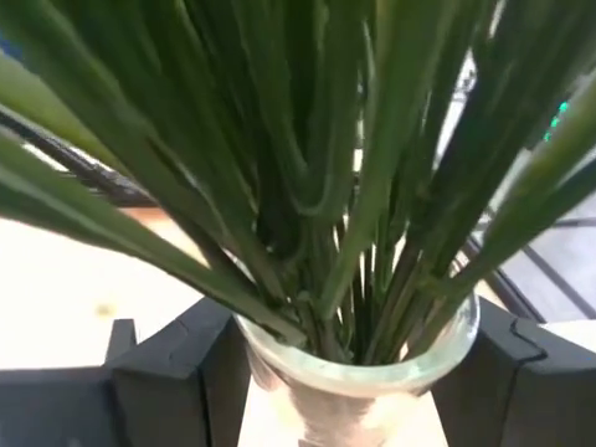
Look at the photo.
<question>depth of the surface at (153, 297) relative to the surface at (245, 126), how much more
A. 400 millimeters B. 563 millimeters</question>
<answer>A</answer>
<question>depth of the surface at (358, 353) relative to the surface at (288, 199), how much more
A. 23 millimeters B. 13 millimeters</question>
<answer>A</answer>
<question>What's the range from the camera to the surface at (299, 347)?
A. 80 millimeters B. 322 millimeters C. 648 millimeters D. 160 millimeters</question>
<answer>A</answer>
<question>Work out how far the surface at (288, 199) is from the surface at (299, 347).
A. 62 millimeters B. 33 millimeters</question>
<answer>B</answer>
